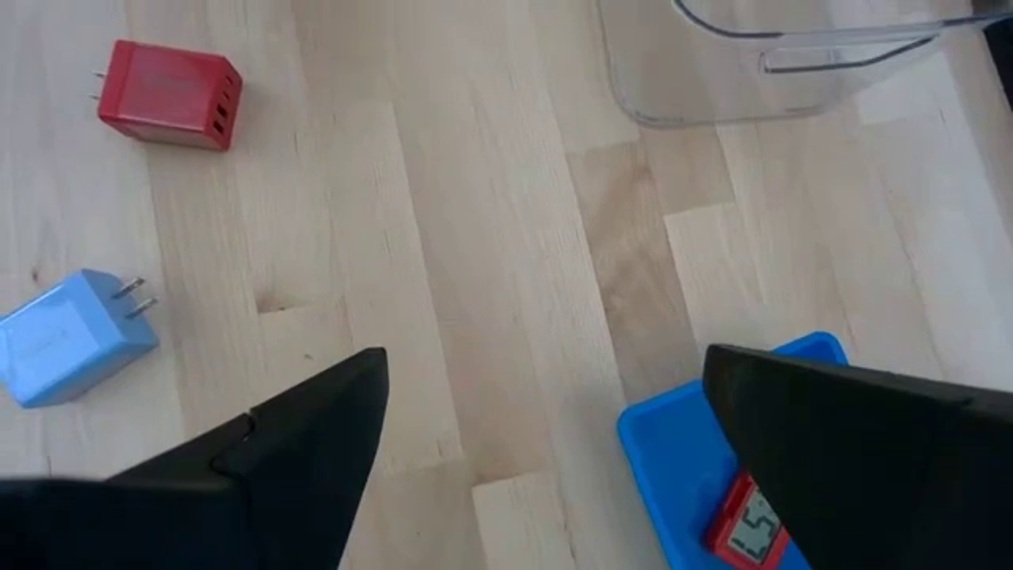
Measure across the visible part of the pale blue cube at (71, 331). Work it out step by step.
True span: about 5.0 cm
Opposite edges: (47, 292), (102, 381)
Span in the image = sqrt((102 - 47)^2 + (381 - 292)^2) = 105 px
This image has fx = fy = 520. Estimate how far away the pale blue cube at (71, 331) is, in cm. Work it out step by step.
Distance = focal length * true span / span in the image = 520 * 5.0 / 105 = 24.8 cm
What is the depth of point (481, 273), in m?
0.290
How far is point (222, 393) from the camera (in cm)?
27.3
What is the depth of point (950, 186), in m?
0.315
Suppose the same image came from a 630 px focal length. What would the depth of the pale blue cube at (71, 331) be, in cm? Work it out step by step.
Distance = focal length * true span / span in the image = 630 * 5.0 / 105 = 30.0 cm
